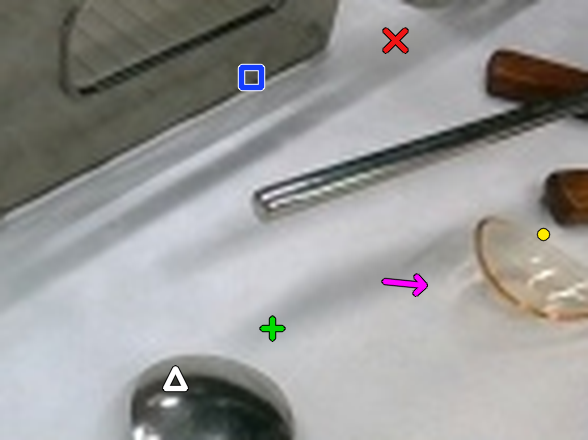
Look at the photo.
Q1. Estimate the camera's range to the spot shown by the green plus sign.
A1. Approx. 23 cm

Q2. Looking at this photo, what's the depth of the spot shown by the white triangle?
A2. Approx. 21 cm

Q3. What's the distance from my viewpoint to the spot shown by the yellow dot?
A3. Approx. 28 cm

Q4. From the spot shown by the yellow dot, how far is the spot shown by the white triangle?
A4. Approx. 12 cm

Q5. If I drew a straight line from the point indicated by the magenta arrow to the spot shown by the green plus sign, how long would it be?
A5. Approx. 5 cm

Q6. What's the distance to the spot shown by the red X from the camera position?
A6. Approx. 33 cm

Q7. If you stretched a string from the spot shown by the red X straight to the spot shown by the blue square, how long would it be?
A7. Approx. 7 cm

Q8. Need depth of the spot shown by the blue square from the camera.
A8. Approx. 29 cm

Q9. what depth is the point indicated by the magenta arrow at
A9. Approx. 25 cm

